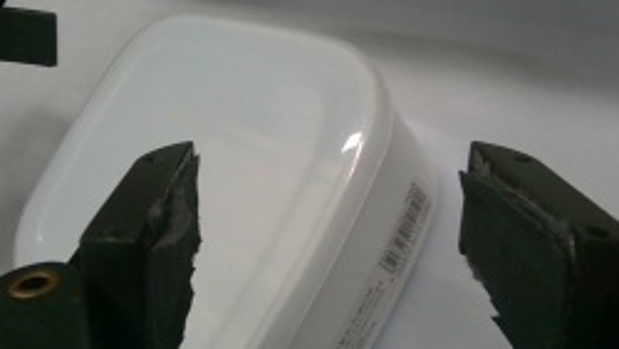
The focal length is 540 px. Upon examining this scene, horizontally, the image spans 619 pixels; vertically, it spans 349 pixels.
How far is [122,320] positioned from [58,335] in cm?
1.2

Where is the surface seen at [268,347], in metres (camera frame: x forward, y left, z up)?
(0.127, 0.010, -0.041)

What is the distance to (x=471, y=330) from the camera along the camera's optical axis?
165 millimetres

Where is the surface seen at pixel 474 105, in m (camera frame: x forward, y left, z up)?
(0.193, -0.058, 0.025)

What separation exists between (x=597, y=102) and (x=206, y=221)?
0.414 feet

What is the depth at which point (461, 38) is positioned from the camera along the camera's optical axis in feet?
0.677

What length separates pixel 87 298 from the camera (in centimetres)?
6.8

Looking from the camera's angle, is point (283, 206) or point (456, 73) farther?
point (456, 73)

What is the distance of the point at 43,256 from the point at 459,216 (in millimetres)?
140

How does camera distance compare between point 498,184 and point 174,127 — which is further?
point 174,127

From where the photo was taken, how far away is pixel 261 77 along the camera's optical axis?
15.7 cm

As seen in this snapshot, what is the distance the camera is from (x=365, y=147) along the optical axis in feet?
0.436

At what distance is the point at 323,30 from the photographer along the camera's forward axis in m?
0.246

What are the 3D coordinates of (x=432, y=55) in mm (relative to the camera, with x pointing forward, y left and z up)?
(210, -47, 47)

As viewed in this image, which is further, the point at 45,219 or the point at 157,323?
the point at 45,219

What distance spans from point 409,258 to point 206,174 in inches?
2.70

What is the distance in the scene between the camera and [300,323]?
0.429 ft

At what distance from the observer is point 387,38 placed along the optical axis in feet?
0.739

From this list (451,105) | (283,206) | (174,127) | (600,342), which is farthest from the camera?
(451,105)

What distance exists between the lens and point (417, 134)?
0.657 feet

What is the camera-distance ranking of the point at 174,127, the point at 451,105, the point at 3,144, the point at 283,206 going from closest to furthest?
the point at 283,206, the point at 174,127, the point at 451,105, the point at 3,144

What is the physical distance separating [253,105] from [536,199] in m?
0.092

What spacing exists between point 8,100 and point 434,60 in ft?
1.052
